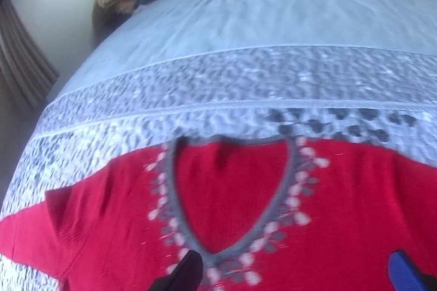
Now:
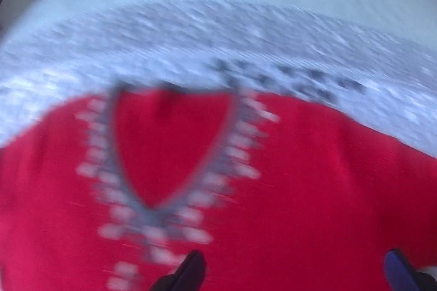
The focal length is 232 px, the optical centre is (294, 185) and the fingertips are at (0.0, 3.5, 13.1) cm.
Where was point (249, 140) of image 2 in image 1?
[304, 187]
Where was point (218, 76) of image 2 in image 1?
[273, 126]
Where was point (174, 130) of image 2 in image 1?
[232, 181]
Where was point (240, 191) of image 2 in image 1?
[293, 236]
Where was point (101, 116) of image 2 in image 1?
[163, 167]
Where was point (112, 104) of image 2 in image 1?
[172, 156]
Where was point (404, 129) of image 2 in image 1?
out of view
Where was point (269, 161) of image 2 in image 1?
[323, 207]
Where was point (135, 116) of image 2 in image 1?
[195, 168]
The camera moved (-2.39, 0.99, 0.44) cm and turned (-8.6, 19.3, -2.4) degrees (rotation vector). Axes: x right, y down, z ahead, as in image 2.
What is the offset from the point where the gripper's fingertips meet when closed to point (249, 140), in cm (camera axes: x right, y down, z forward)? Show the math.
Match in image 1: (304, 187)
Lens distortion: small
With the camera's turn undone = (304, 187) rotated by (8.6, -19.3, 2.4) degrees = (224, 150)
Parallax in x = 224 - 249 = -25 px
Pixels from centre = 224 - 294 = -70 px
Depth = (focal length * move right - pixels from centre * move ahead) / parallax = (232 * (-2.39) - (-70) * 0.44) / (-25) = (-554.48 - (-30.8)) / (-25) = -523.68 / (-25) = 20.9 cm
Right of the camera ~ -4.2 cm
Down from the camera ~ -4.1 cm
From the fingertips = (right, down, depth) - fingertips = (-4.2, -4.1, 20.9) - (0.0, 3.5, 13.1) = (-4.2, -7.6, 7.8) cm
Between the fingers? no
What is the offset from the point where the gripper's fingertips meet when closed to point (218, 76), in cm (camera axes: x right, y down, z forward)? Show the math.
Match in image 1: (273, 126)
Lens distortion: too large to triangulate
Depth ~ 23.9 cm
Right of the camera ~ -8.9 cm
Down from the camera ~ -12.7 cm
From the fingertips = (right, down, depth) - fingertips = (-8.9, -12.7, 23.9) - (0.0, 3.5, 13.1) = (-8.9, -16.2, 10.8) cm
Between the fingers? no
